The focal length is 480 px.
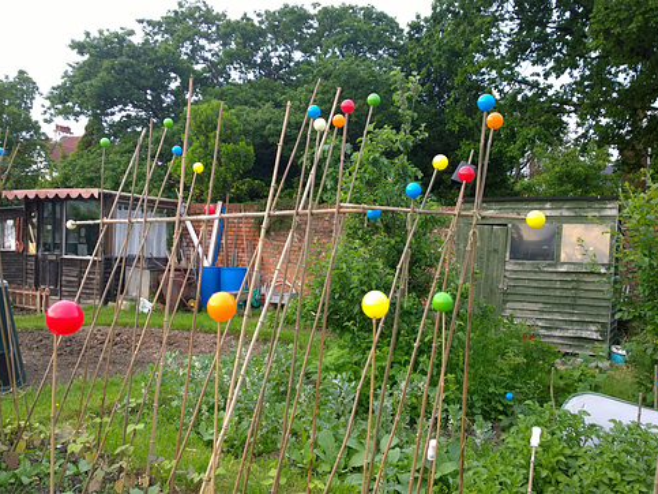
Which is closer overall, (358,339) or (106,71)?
(358,339)

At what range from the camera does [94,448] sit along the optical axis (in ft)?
8.31

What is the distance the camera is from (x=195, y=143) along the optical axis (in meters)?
9.48

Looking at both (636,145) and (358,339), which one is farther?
(636,145)

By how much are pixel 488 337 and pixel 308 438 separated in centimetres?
187

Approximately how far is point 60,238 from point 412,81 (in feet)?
24.3

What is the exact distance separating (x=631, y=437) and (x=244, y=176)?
13.1 metres

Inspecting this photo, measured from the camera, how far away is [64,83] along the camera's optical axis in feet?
53.6

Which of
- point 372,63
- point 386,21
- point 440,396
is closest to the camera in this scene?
point 440,396

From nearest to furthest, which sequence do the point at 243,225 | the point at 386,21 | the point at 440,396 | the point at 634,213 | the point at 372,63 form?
the point at 440,396, the point at 634,213, the point at 243,225, the point at 372,63, the point at 386,21

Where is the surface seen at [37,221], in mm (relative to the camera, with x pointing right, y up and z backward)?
(-5448, 471, -9173)

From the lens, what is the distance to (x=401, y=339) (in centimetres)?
363

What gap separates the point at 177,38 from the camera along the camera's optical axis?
57.0 feet

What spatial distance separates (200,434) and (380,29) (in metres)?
16.1

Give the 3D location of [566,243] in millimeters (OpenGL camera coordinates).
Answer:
(3366, 48, -6675)

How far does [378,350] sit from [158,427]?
1581 mm

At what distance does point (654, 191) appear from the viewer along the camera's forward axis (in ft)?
10.9

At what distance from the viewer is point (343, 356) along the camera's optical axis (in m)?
3.82

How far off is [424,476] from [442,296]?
1.51 meters

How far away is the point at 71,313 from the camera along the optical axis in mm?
1212

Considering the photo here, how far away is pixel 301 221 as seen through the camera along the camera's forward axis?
27.0 ft

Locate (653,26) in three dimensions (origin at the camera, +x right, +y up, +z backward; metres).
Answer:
(5.55, 3.76, -7.99)

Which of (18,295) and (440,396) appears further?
(18,295)
